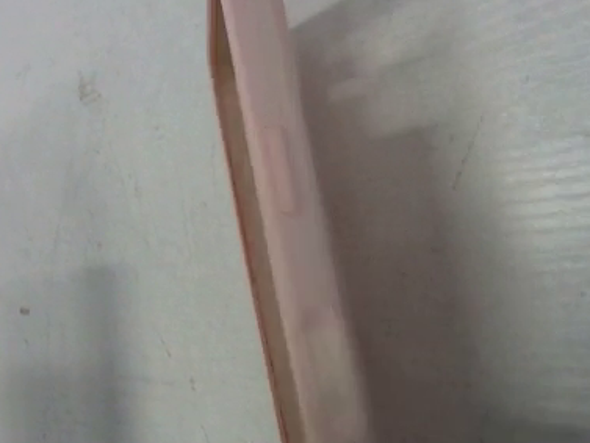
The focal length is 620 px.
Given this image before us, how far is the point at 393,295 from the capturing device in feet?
0.51

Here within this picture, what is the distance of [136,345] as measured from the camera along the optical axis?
23.8 centimetres

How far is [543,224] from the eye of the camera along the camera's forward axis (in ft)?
0.42

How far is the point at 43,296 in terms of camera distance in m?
0.29

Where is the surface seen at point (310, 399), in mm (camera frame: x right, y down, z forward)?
(3, 32, 108)

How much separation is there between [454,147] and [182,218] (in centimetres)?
10.6

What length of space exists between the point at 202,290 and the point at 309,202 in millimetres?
105

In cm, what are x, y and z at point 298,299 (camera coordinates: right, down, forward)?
(0.1, 1.4, 11.0)

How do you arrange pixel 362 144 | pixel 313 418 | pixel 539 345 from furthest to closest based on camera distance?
1. pixel 362 144
2. pixel 539 345
3. pixel 313 418

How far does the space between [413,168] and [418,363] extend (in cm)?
4.8

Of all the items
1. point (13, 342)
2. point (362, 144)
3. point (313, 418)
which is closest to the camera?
point (313, 418)

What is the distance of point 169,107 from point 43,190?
10.1cm

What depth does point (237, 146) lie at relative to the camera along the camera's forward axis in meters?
0.17

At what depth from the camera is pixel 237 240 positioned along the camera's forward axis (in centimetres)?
19.6

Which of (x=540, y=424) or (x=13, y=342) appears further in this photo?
(x=13, y=342)

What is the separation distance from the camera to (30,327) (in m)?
0.30

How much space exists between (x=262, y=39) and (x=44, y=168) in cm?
19.6

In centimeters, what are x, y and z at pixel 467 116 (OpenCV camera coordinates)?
(3.9, -2.4, 14.0)

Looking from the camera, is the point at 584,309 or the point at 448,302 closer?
the point at 584,309

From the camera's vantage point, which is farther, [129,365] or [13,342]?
[13,342]

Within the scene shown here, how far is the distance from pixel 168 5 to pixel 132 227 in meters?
0.08

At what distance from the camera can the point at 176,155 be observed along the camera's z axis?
215mm

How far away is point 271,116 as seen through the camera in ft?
0.38
